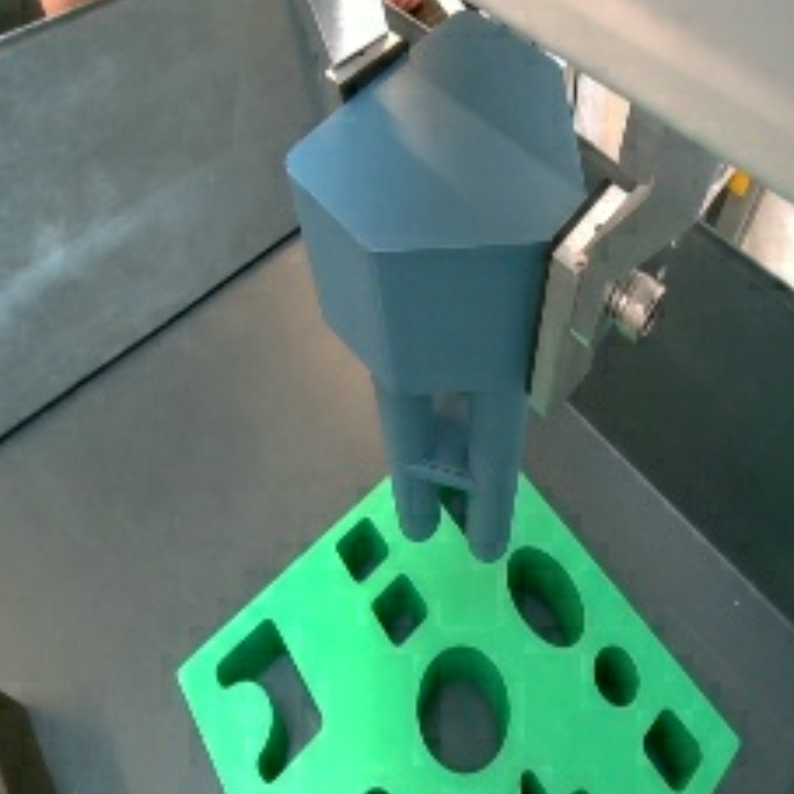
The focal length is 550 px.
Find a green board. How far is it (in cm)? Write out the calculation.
Position in the image: (592, 725)
Opposite edges: (187, 664), (676, 664)
Size in the image = 676 - 187 = 489 px
Real size ≈ 28.4 cm
Depth = focal length · real size / size in the image = 550 · 28.4 / 489 = 31.9 cm
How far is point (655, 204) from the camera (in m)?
0.096
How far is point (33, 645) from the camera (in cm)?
36.3
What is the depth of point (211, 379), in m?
0.468
